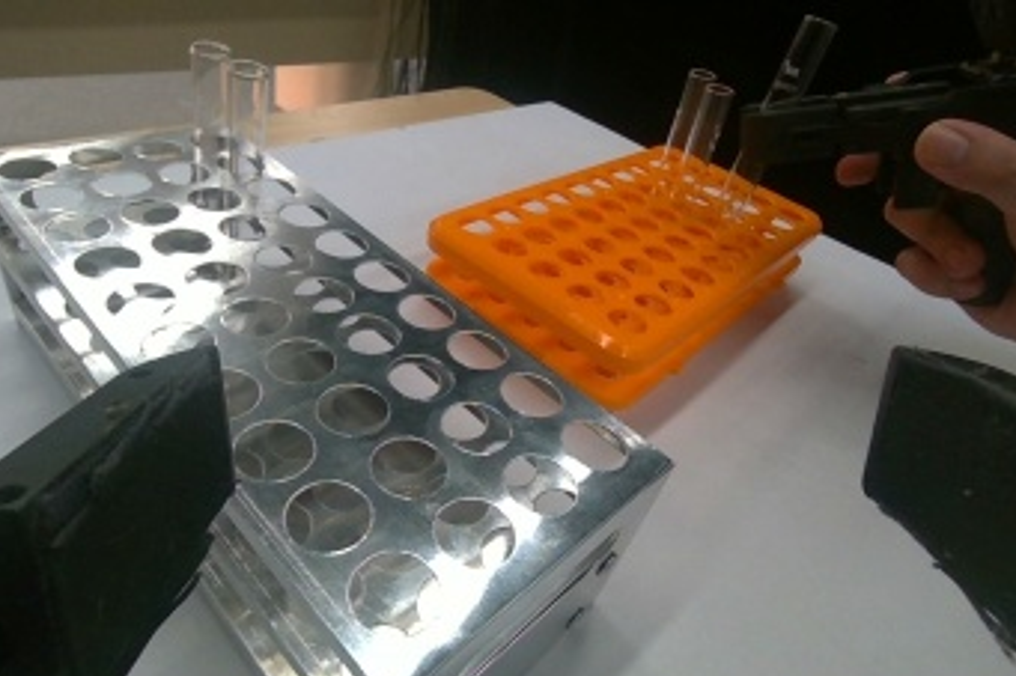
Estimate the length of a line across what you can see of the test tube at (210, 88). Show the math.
True size ≈ 4.6 cm
Opposite edges: (210, 43), (210, 165)
Size in pixels = 165 - 43 = 122 px
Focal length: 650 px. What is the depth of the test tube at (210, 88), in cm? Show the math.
Distance = focal length × true size / size in pixels = 650 × 4.6 / 122 = 24.5 cm
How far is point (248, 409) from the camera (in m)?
0.162
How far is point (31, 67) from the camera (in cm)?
129.9
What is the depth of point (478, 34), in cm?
139.3
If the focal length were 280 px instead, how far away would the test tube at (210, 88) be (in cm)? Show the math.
Distance = focal length × true size / size in pixels = 280 × 4.6 / 122 = 10.6 cm
